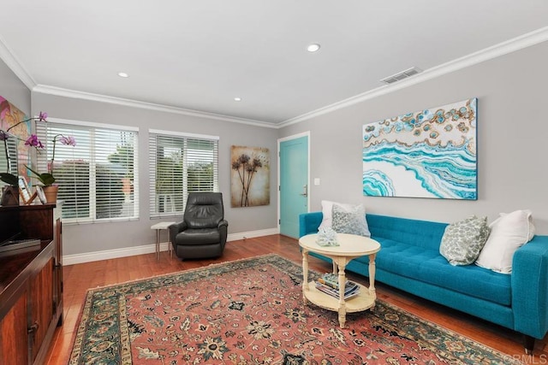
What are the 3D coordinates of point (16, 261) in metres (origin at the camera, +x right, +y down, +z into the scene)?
(-1.48, 0.45, 1.41)

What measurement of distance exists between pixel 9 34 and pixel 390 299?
14.0 feet

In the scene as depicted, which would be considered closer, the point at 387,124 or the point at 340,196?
the point at 387,124

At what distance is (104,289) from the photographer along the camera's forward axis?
2.70m

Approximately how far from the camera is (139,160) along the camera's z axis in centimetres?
401

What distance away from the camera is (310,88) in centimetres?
342

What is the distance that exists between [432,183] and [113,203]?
14.7 ft

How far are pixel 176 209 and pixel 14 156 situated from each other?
87.7 inches

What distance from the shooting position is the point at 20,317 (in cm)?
124

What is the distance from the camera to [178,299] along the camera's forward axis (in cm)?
247

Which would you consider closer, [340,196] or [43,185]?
[43,185]

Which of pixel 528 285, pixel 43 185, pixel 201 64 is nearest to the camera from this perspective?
pixel 528 285

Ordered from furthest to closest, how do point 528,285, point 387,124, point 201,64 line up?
point 387,124 → point 201,64 → point 528,285

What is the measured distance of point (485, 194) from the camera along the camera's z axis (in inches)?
99.4

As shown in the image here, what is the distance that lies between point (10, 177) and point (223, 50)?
2.02 m

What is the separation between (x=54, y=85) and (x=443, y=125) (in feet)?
16.1

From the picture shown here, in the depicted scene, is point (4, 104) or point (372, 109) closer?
point (4, 104)

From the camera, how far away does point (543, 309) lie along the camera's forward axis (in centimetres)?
165

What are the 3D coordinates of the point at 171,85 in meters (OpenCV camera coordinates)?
(-1.36, -1.30, 3.27)

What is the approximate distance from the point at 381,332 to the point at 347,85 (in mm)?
2858

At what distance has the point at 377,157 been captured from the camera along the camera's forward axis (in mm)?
3471

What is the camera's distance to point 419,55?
2.54m

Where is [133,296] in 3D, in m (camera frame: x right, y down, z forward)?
(-1.45, 1.18, 2.54)
